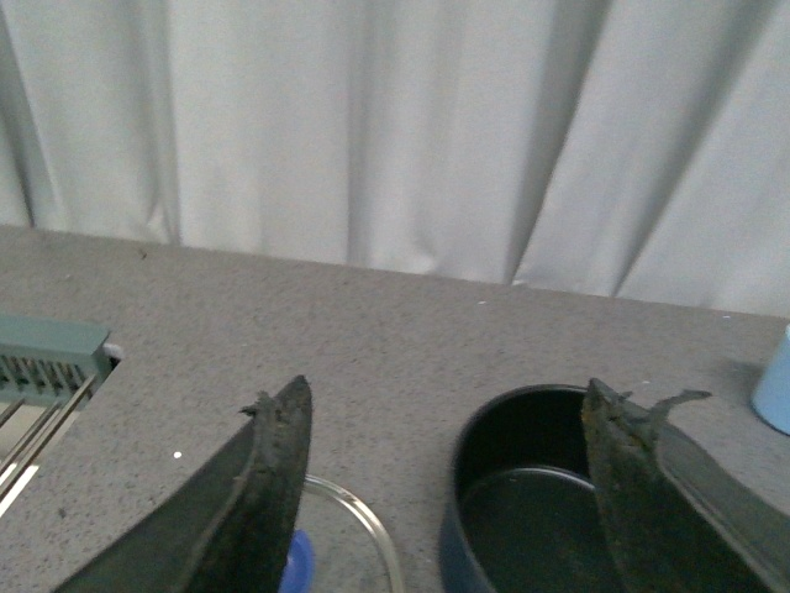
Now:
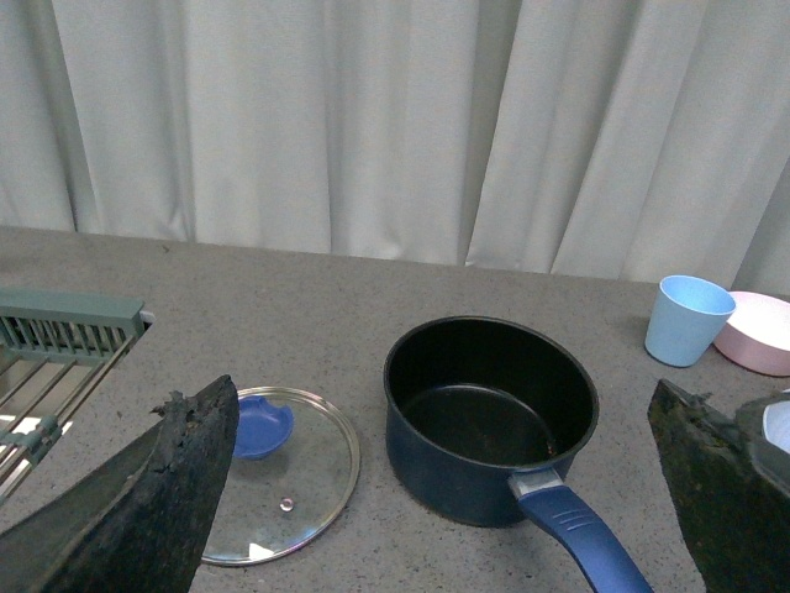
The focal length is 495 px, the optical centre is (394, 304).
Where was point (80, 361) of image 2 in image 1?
[30, 400]
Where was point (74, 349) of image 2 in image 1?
[21, 384]
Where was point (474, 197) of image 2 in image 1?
[533, 202]
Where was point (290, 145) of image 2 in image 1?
[303, 129]
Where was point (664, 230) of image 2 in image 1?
[765, 251]
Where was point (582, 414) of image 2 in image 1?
hidden
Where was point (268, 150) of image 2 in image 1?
[274, 135]
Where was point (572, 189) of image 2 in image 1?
[657, 197]
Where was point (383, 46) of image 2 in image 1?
[432, 1]
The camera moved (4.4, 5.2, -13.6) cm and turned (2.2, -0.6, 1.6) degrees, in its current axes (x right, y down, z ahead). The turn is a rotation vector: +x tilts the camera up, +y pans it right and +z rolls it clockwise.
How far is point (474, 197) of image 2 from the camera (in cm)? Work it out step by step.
In image 1: (533, 202)
Lens distortion: small
Without the rotation = (533, 202) rotated by (-2.2, 0.6, -1.6) degrees = (535, 218)
Parallax in x = 535 - 474 = 61 px
Pixels from centre = 535 - 394 = 141 px
Depth = (focal length × move right - pixels from centre × move ahead) / parallax = (495 × 4.4 - 141 × (-13.6)) / 61 = (2178 - (-1917.6)) / 61 = 4095.6 / 61 = 67.1 cm
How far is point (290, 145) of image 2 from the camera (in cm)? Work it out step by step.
In image 1: (303, 129)
Lens distortion: small
Without the rotation = (303, 129) rotated by (-2.2, 0.6, -1.6) degrees = (305, 153)
Parallax in x = 305 - 290 = 15 px
Pixels from centre = 305 - 394 = -89 px
Depth = (focal length × move right - pixels from centre × move ahead) / parallax = (495 × 4.4 - (-89) × (-13.6)) / 15 = (2178 - 1210.4) / 15 = 967.6 / 15 = 64.5 cm
